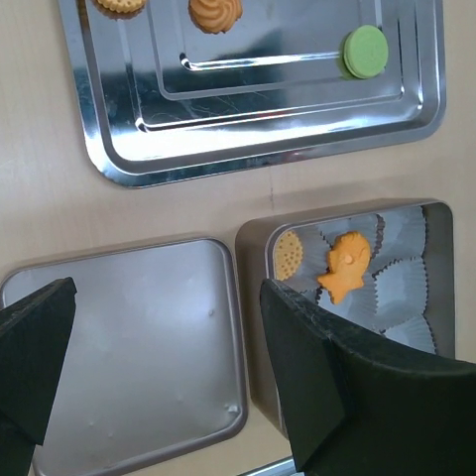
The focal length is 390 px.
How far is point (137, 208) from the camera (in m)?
0.31
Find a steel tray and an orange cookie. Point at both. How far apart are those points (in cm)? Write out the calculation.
Steel tray: pixel (182, 103), depth ≈ 30.8 cm
Orange cookie: pixel (350, 255), depth ≈ 32.4 cm
Offset in the image plane ≈ 18.5 cm
Depth offset = 32.4 - 30.8 = 1.6 cm
Distance = √(offset in the image plane² + depth offset²) = √(18.5² + 1.6²) = 18.6 cm
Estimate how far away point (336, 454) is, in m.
0.08
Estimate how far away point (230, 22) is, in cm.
30.4
